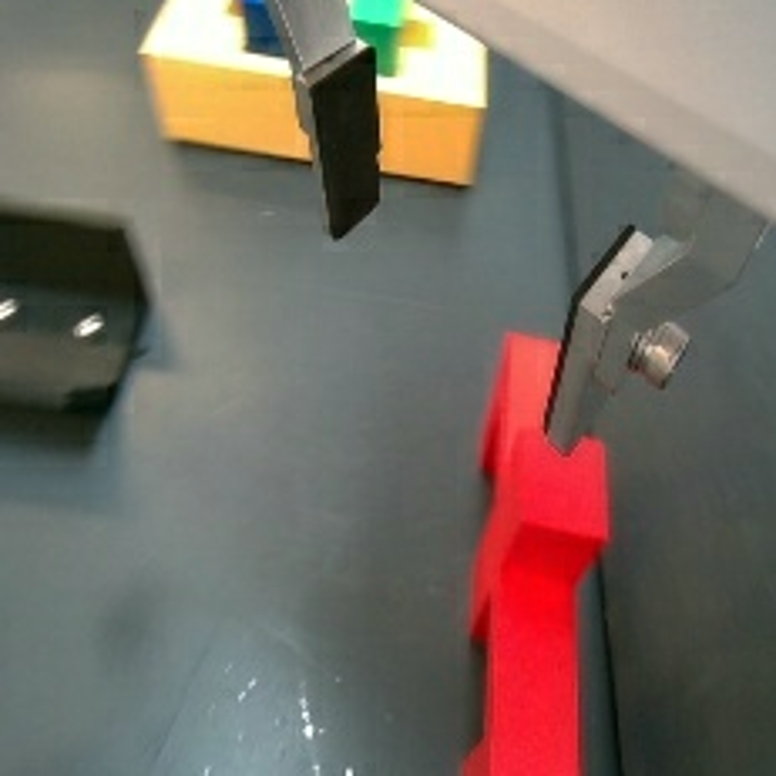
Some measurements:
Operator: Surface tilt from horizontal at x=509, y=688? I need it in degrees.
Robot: 1
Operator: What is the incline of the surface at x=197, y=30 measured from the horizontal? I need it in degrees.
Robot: 0
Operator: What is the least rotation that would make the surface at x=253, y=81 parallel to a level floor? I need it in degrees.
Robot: 90
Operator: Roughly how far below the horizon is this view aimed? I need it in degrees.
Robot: 53
